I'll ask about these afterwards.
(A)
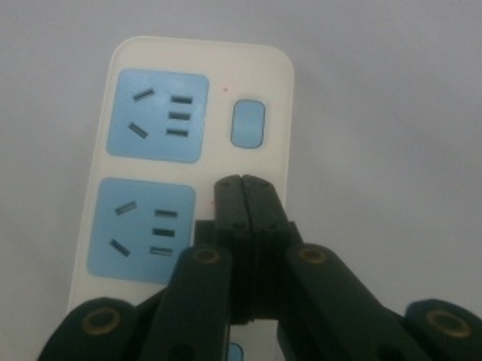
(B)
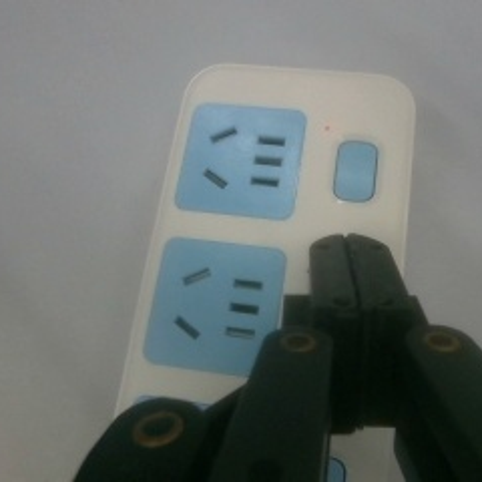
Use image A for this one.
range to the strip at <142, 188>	0.12 m
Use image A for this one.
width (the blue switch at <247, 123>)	0.01 m
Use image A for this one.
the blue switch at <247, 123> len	0.02 m
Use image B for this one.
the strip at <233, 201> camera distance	0.12 m
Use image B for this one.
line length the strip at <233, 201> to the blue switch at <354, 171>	0.03 m
